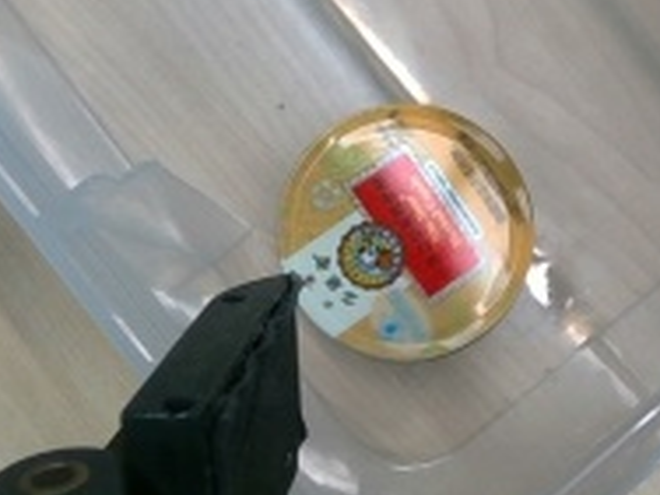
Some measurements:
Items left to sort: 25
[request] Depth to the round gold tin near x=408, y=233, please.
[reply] 20.6 centimeters
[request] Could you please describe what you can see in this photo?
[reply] A round gold tin with a red and white label lies inside a clear box. A black gripper finger reaches in from the lower left, with its tip beside the tin. Pale wood grain shows through the bottom of the box.
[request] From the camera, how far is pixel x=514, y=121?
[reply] 23.2 centimeters
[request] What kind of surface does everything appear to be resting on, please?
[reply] A pale wood-grain surface
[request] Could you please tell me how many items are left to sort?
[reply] 25 items
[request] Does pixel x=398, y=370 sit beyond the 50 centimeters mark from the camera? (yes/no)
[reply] No
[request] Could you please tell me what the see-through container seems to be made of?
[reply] Clear plastic
